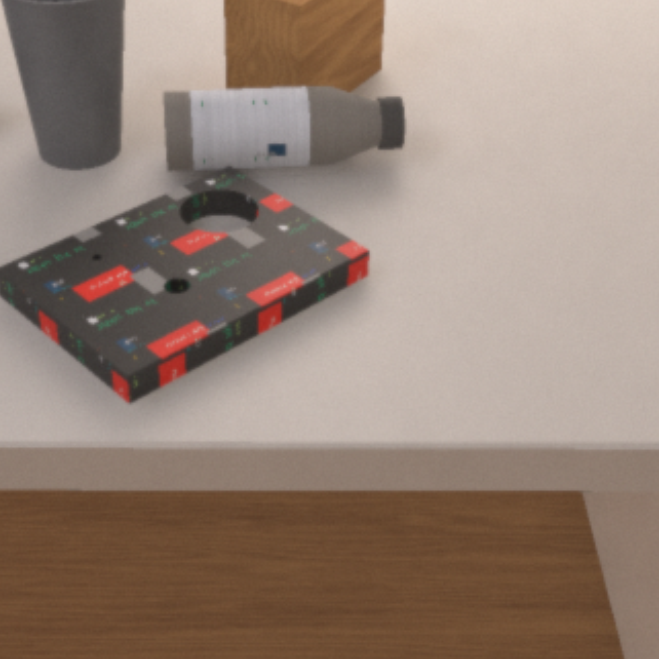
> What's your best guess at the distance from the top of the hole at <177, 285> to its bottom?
7 millimeters
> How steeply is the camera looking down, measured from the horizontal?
38 deg
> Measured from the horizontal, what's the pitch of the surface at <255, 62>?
90 deg
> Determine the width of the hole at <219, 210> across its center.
42 millimeters
